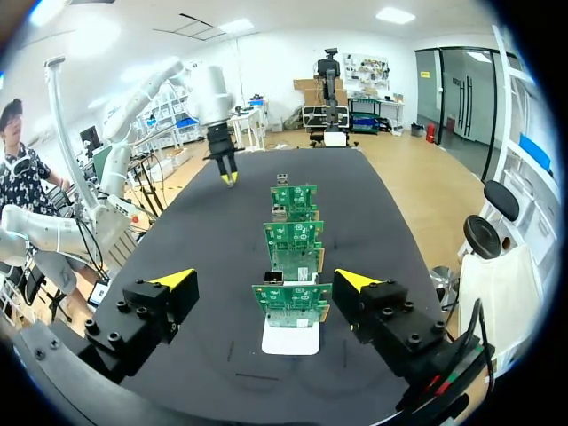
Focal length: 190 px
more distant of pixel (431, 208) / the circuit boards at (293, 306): pixel (431, 208)
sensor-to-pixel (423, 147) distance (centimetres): 253.5
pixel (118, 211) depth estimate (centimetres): 56.2
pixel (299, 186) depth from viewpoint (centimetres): 25.5
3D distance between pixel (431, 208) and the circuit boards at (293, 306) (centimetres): 197.6
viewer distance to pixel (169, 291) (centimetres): 7.4
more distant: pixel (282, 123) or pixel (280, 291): pixel (282, 123)
